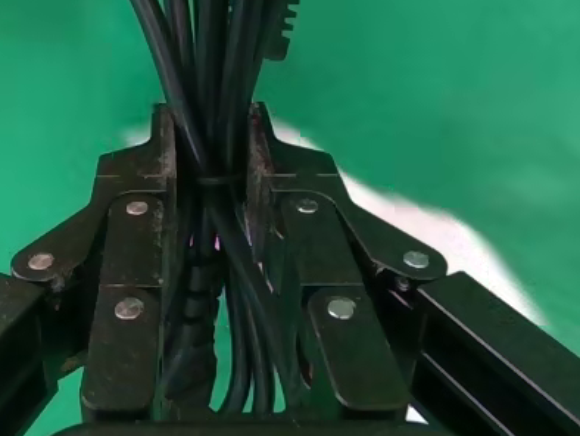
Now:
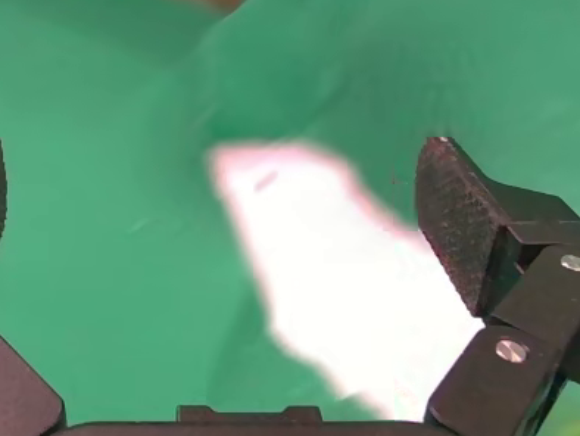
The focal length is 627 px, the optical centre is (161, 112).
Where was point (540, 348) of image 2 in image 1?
on the gripper
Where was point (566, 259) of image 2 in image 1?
on the gripper
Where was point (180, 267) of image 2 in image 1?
hidden
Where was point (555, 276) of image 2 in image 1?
on the gripper
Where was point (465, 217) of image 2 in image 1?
on the gripper
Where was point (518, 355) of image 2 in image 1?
on the gripper
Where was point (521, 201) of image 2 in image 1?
on the gripper
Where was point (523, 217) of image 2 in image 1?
on the gripper
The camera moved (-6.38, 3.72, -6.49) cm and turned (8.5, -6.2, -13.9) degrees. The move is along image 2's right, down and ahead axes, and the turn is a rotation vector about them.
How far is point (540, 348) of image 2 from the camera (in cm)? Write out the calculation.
Match in image 1: it moves with the camera, so can't triangulate
Depth by eye ≈ 8.5 cm
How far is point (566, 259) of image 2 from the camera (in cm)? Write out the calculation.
Match in image 1: it moves with the camera, so can't triangulate
Depth by eye ≈ 10.4 cm
